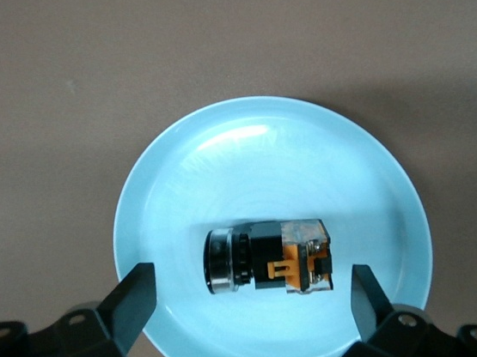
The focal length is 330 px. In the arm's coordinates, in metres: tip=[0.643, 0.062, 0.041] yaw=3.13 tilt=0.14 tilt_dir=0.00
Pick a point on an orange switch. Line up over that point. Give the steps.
Orange switch: pixel (270, 257)
Spot straight below the gripper: (255, 277)
Gap right in the image ≈ 0.007 m
Gap up in the image ≈ 0.011 m
Image right, in the arm's axes = (cos(yaw), sin(yaw)) = (cos(3.13), sin(3.13)) = (-1.000, 0.012)
Image up, in the arm's axes = (-sin(yaw), cos(yaw)) = (-0.012, -1.000)
Move = gap right · image right + gap up · image up = 0.007 · (-1.000, 0.012) + 0.011 · (-0.012, -1.000) = (-0.007, -0.011) m
New position = tip + move = (0.643, 0.062) + (-0.007, -0.011) = (0.636, 0.051) m
Length of the move = √((-0.007)² + (-0.011)²) = 0.013 m
Lined up already (within 0.02 m)? 0.013 < 0.02, so yes
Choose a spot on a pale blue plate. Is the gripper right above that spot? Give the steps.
Pale blue plate: pixel (211, 154)
Spot straight below the gripper: (255, 277)
Gap right in the image ≈ -0.031 m
Gap up in the image ≈ 0.062 m
Image right, in the arm's axes = (cos(yaw), sin(yaw)) = (cos(3.13), sin(3.13)) = (-1.000, 0.012)
Image up, in the arm's axes = (-sin(yaw), cos(yaw)) = (-0.012, -1.000)
Move = gap right · image right + gap up · image up = -0.031 · (-1.000, 0.012) + 0.062 · (-0.012, -1.000) = (0.030, -0.062) m
New position = tip + move = (0.643, 0.062) + (0.030, -0.062) = (0.673, 0.000) m
Length of the move = √(0.030² + (-0.062)²) = 0.069 m
Lined up (within 0.02 m)? 0.069 ≥ 0.02, so no
